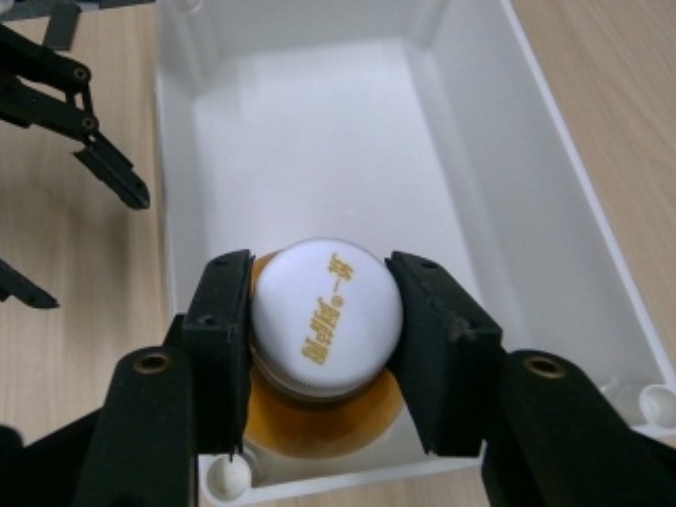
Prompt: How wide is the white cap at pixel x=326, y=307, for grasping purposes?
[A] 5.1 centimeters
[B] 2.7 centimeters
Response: [B] 2.7 centimeters

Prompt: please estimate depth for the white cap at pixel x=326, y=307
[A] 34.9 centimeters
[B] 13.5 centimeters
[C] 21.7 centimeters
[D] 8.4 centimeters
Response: [D] 8.4 centimeters

